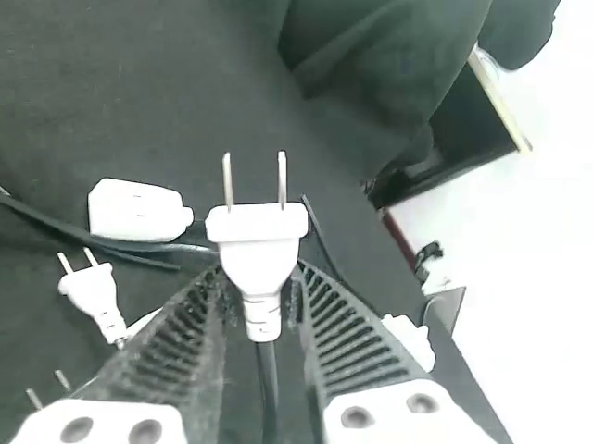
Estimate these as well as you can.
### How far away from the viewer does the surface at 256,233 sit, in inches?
Depth: 4.4 inches.

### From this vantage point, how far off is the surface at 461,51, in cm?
Estimated at 40.4 centimetres.

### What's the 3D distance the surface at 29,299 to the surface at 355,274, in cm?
That's roughly 26.7 centimetres.

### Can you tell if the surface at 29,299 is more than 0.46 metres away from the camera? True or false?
false

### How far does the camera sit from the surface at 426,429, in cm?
7.2 centimetres, roughly.

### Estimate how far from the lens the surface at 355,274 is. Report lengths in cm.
It's 39.2 centimetres away.

